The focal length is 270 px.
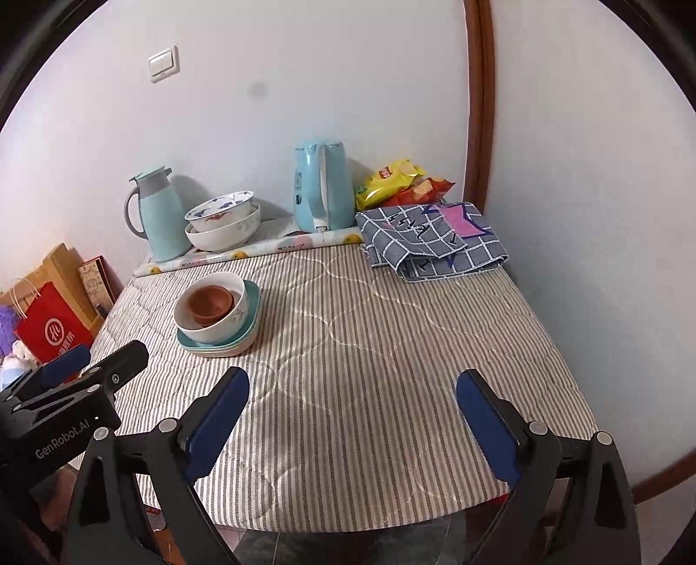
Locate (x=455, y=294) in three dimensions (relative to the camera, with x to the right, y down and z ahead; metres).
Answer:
(0.175, -0.003, 0.439)

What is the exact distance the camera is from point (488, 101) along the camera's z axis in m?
0.497

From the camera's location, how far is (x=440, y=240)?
50.1 centimetres

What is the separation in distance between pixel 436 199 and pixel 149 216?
691mm

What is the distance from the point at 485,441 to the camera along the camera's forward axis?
80 millimetres

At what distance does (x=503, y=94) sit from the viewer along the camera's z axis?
1.462 ft

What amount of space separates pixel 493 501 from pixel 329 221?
57.5 centimetres

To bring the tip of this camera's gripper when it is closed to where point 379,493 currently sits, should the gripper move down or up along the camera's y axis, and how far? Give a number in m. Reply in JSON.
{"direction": "down", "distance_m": 0.170}

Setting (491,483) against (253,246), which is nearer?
(491,483)

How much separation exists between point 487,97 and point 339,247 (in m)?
0.567

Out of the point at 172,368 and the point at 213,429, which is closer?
the point at 213,429

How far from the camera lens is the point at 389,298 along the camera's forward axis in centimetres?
44.2

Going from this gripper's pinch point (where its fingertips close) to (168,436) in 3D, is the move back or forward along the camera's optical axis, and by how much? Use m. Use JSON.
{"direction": "back", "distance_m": 0.067}

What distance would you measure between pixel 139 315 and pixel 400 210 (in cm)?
60.6

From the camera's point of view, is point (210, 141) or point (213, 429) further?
point (210, 141)

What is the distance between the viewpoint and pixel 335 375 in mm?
339

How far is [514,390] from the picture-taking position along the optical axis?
0.296m

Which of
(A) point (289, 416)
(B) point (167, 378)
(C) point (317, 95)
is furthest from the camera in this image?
(C) point (317, 95)

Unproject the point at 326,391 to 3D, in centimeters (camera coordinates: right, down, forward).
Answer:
(-3.4, 12.0, 32.1)

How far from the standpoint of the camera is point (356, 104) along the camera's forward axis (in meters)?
0.544

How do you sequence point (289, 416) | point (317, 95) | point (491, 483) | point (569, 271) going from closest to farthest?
point (491, 483), point (289, 416), point (569, 271), point (317, 95)

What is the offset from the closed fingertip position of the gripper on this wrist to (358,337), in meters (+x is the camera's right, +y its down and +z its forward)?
(0.007, 0.023, 0.256)

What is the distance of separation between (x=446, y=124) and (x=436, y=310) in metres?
0.535

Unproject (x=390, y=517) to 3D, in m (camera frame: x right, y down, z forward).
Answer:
(0.038, 0.226, 0.203)

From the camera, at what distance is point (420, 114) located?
1.874 ft

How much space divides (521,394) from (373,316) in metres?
0.250

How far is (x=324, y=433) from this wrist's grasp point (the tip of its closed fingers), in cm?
19.7
